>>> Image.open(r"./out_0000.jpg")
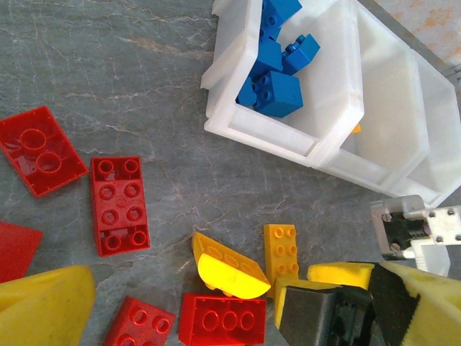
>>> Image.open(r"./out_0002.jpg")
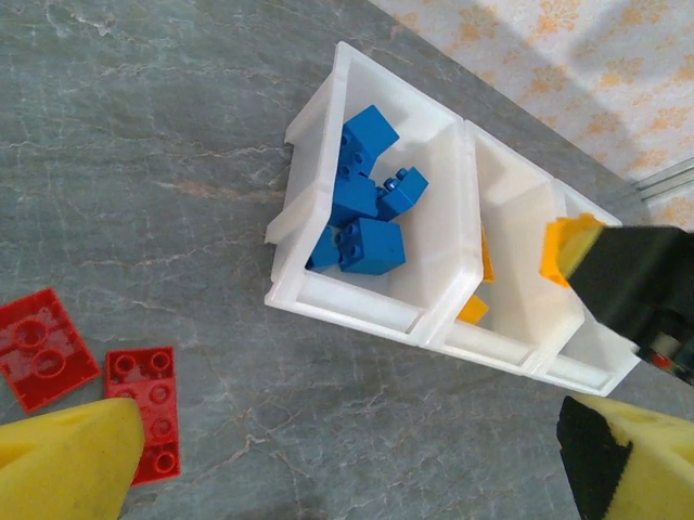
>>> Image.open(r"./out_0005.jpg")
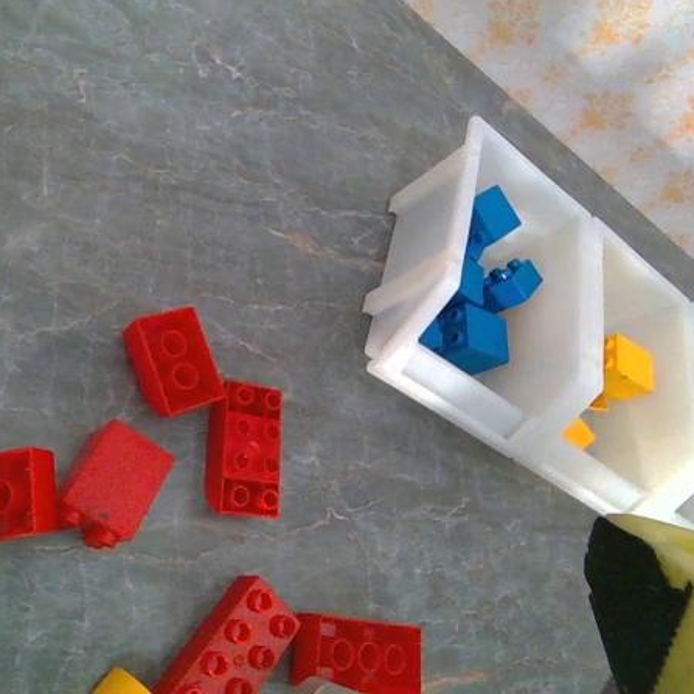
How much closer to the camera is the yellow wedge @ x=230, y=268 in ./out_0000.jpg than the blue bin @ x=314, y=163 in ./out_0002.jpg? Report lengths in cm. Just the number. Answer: 6.5
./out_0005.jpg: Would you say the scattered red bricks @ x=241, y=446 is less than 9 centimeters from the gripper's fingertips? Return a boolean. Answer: false
